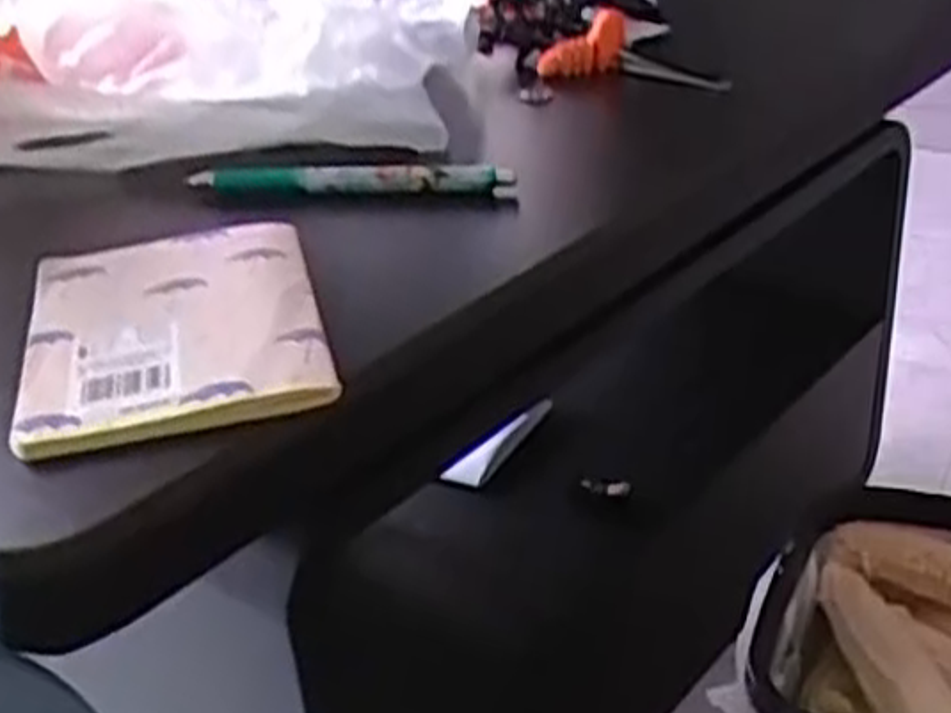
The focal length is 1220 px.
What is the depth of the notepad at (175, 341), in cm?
43.8
